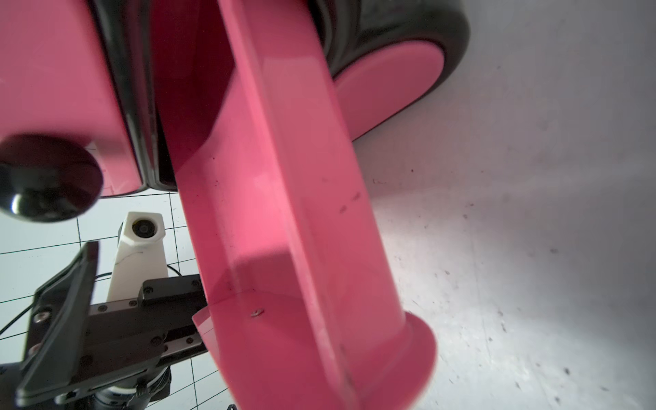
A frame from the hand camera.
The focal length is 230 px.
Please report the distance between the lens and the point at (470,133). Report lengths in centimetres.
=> about 10.5 cm
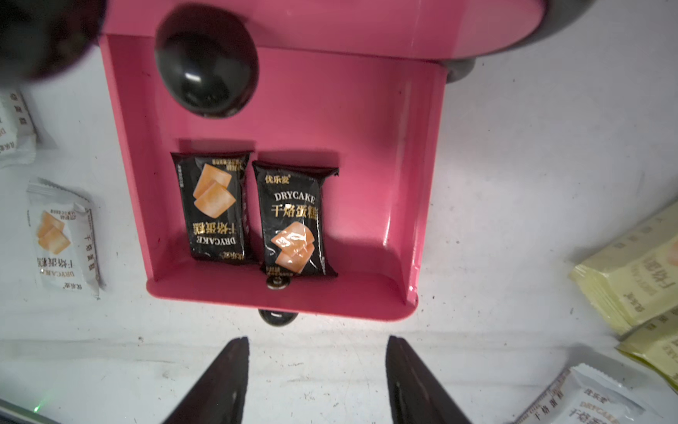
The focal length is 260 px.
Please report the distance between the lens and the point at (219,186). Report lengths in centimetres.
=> about 16.4 cm
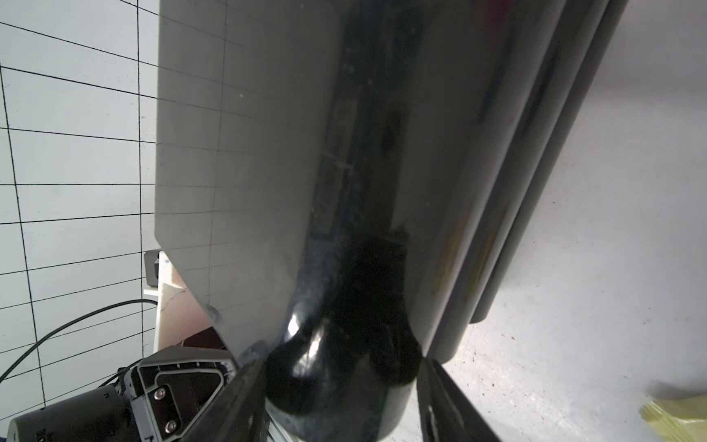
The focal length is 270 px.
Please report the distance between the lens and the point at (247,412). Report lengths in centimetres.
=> about 7.6 cm
